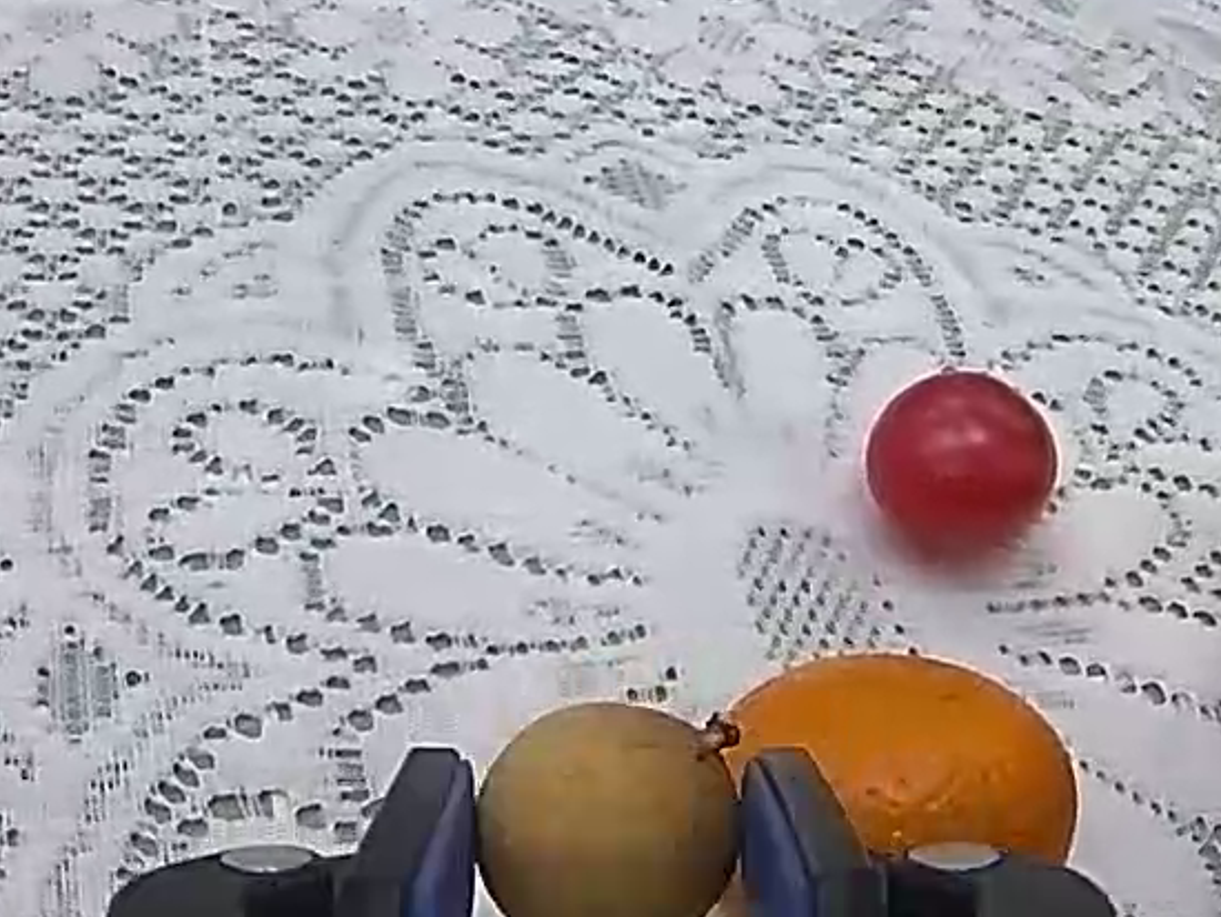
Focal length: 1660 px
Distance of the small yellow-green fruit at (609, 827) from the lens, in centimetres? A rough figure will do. 14 cm
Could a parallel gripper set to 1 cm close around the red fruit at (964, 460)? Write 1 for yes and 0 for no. 0
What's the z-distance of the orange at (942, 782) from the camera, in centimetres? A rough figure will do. 19 cm
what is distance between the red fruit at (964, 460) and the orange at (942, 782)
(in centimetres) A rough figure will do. 8 cm
